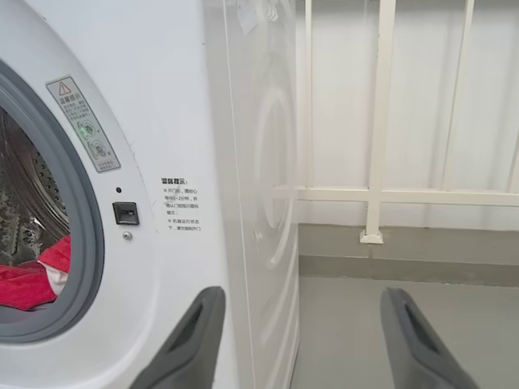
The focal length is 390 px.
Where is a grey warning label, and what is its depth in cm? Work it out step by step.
Pixel: (63, 89)
Opposite edges: (58, 79), (112, 169)
Size in pixels = √((112 - 58)² + (169 - 79)²) = 105 px
True size ≈ 8.3 cm
Distance = focal length × true size / size in pixels = 390 × 8.3 / 105 = 30.8 cm
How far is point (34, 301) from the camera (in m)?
0.498
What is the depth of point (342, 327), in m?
0.903
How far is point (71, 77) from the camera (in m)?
0.313
